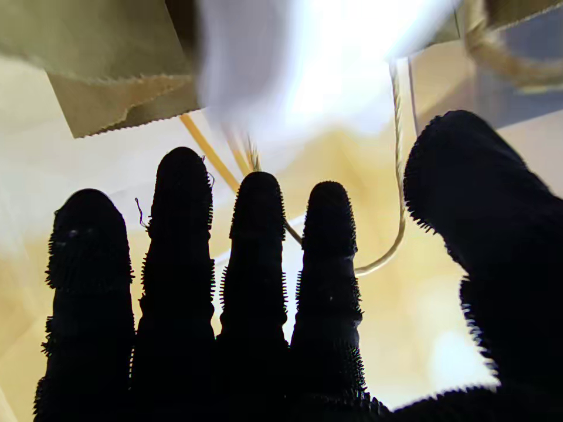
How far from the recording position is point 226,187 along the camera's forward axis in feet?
1.334

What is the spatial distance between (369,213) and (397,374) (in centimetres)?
26.4

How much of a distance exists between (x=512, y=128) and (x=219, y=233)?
21.20 inches

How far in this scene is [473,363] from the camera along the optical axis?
604mm

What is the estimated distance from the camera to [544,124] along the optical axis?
615 millimetres

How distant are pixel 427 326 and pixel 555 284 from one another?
57.1 centimetres

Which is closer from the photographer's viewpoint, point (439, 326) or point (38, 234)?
point (38, 234)

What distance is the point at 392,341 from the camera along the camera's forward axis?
523 mm

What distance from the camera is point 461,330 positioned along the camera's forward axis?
587mm

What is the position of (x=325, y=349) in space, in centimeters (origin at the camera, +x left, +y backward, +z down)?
(-1.2, -9.1, 3.8)

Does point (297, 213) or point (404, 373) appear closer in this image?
point (297, 213)

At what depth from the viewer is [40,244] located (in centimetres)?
30.2

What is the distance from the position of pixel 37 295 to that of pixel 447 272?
59.2cm

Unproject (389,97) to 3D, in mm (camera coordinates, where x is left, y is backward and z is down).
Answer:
(-165, -521, -175)

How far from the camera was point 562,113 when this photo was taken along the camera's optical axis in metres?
0.623

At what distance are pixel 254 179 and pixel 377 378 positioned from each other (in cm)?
50.9

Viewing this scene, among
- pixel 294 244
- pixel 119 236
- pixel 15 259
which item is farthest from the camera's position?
pixel 294 244

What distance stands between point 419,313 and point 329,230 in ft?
1.661

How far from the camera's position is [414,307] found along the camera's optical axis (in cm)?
54.0

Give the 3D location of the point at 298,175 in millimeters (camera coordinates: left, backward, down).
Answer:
(-23, -458, -50)

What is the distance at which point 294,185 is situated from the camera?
0.454 meters

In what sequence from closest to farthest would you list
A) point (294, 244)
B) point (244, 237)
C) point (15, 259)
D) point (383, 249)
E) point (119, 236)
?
point (119, 236) → point (244, 237) → point (15, 259) → point (294, 244) → point (383, 249)

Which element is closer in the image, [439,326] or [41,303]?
[41,303]
